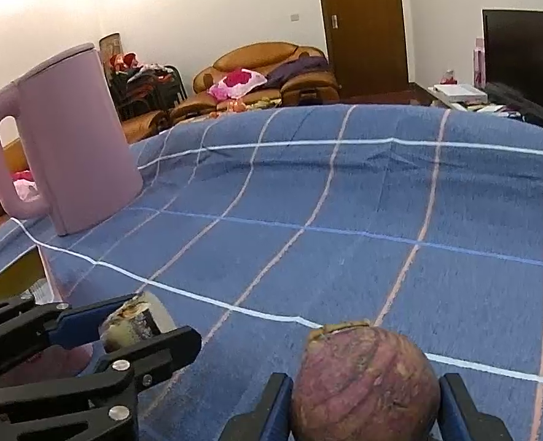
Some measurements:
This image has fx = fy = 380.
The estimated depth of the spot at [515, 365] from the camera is 0.14 m.
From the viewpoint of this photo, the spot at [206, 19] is 3.86 m away.
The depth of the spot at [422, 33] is 3.38 m.
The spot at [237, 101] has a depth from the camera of 3.03 m.
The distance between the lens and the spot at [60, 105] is 0.38 m.
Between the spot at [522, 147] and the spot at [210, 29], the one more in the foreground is the spot at [522, 147].
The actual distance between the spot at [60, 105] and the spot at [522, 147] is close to 0.46 m.
